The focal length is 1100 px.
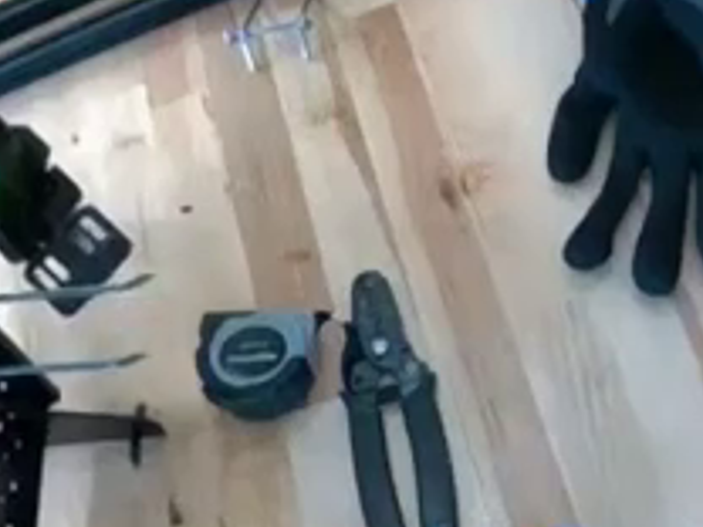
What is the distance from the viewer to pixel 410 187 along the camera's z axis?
2.184 feet

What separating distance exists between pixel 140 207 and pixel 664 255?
0.319 metres

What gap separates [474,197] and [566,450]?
0.533 feet

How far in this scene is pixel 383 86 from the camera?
2.327ft

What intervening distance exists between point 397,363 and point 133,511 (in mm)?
168

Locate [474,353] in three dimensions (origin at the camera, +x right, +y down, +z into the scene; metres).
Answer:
(0.064, 0.049, 0.598)

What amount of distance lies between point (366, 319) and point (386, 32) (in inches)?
8.34

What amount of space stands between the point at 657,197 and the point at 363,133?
181 millimetres

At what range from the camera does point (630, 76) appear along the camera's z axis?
63.5 cm

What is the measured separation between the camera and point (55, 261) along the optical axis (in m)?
0.586

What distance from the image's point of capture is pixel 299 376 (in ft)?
1.937

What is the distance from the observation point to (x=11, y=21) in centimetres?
81.6

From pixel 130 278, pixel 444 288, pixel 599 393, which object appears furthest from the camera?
pixel 130 278

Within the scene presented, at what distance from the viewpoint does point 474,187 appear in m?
0.654

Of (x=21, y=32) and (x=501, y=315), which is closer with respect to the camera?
(x=501, y=315)

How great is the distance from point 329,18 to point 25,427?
338 mm

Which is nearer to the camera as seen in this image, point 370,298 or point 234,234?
point 370,298

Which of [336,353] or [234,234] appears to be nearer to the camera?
[336,353]

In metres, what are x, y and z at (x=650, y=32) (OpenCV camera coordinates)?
(0.158, -0.122, 0.643)

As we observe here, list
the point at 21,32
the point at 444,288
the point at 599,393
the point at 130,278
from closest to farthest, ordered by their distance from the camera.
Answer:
the point at 599,393 < the point at 444,288 < the point at 130,278 < the point at 21,32

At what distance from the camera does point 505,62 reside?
694 mm

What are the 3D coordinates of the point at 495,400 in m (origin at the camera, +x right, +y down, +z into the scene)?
(0.073, 0.072, 0.581)

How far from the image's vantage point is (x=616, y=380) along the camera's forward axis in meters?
0.573
